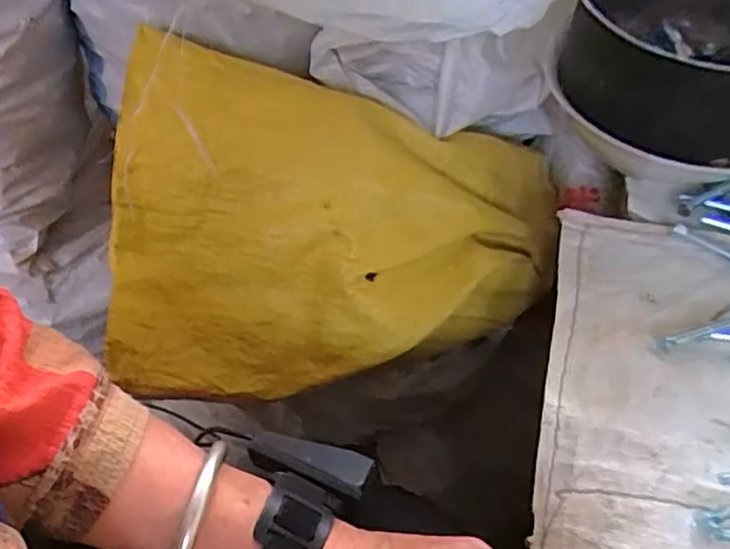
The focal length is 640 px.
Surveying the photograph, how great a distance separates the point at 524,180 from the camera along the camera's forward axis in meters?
0.632

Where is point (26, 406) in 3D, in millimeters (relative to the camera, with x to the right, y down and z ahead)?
(-159, 62, 279)

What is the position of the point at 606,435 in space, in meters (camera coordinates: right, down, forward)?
(0.136, 0.093, 0.386)

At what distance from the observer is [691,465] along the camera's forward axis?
0.381 metres

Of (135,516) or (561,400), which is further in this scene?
(561,400)

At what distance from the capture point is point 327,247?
501 mm

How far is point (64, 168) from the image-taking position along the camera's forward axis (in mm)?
652

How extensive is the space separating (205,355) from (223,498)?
0.711 feet

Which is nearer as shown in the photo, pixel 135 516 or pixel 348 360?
pixel 135 516

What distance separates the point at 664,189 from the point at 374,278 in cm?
23.2

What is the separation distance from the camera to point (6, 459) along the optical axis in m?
0.275

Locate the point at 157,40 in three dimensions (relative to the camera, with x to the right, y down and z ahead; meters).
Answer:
(-0.158, -0.176, 0.473)

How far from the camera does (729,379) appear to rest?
0.420 meters

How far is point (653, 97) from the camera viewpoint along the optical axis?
1.474 feet

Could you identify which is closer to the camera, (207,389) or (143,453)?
(143,453)

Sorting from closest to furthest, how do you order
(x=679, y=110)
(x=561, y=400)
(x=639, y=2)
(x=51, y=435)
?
(x=51, y=435) → (x=561, y=400) → (x=679, y=110) → (x=639, y=2)

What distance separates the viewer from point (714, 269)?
466 mm

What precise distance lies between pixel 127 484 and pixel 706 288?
386 millimetres

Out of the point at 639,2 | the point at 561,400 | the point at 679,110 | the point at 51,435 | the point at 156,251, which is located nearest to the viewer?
the point at 51,435

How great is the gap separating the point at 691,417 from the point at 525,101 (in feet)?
1.093

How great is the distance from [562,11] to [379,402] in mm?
359

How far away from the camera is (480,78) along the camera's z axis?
609 mm

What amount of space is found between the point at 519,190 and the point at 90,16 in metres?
0.409
